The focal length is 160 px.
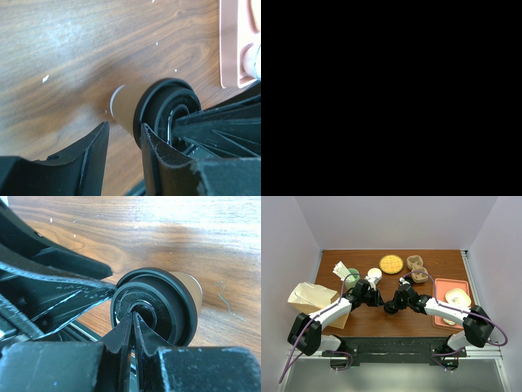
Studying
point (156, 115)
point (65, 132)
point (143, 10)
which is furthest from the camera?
point (143, 10)

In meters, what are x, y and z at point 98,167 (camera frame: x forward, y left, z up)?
(0.102, 0.022, -0.044)

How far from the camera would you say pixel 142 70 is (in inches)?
9.94

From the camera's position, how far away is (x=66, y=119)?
0.656 ft

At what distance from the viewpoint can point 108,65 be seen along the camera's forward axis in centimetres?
21.9

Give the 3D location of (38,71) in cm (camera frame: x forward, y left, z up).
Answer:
(17.5, 10.5, 3.1)

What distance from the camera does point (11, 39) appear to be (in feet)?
0.52

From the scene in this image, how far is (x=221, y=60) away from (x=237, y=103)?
0.908ft

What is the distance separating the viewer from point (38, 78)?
0.577ft

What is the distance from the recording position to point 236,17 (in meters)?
0.32

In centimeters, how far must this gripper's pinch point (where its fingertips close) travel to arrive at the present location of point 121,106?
4.2

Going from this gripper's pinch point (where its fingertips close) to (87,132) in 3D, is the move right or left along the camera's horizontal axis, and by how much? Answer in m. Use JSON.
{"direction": "left", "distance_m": 0.054}

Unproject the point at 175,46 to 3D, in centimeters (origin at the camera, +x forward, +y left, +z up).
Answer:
(28.3, -7.6, 9.4)

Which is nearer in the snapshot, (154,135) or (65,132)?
(154,135)

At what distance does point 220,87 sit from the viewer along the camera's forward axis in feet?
1.27

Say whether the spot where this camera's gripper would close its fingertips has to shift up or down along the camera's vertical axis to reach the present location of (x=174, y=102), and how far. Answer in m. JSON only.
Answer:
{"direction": "up", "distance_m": 0.021}

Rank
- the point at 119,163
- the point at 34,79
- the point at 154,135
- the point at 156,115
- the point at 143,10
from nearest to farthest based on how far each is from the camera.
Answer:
the point at 154,135 → the point at 156,115 → the point at 34,79 → the point at 143,10 → the point at 119,163

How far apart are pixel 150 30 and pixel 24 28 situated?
0.17m

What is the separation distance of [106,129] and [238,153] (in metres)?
0.11

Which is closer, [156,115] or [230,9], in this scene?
[156,115]

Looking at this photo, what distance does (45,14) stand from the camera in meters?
0.17

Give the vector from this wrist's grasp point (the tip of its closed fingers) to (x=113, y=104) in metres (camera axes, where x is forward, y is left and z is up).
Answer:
(0.063, 0.017, 0.017)

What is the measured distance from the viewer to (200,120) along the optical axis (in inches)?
5.51

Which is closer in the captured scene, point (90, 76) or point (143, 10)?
point (90, 76)

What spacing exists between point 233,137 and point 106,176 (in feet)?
0.64

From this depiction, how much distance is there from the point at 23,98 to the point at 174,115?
6.38 inches

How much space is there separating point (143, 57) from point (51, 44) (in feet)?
0.43
